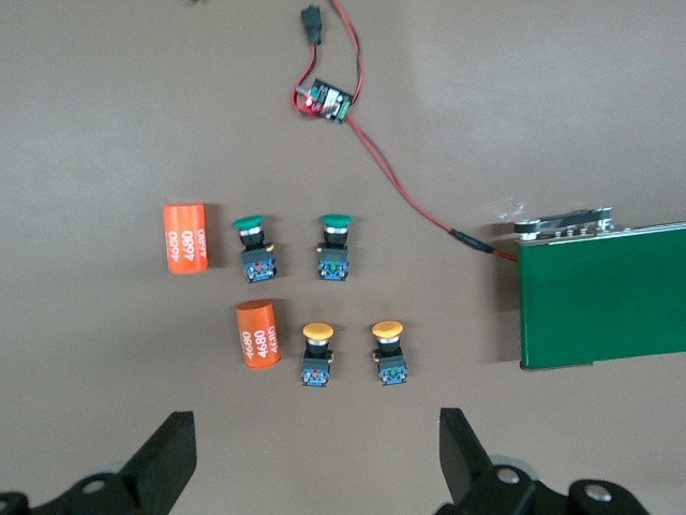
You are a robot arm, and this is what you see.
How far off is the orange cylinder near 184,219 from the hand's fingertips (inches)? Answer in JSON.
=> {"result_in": 15.0}
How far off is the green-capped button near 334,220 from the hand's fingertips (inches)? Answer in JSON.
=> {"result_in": 13.8}
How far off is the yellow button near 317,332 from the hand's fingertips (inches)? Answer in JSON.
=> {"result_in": 14.5}
